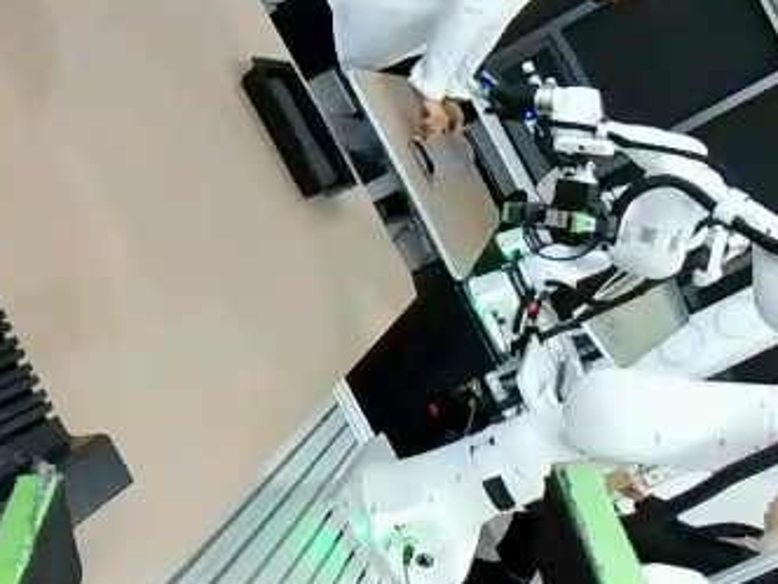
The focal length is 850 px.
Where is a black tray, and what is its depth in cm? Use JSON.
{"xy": [275, 87], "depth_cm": 105.2}
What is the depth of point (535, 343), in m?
2.425
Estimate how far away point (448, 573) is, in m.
1.031
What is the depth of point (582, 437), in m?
0.945
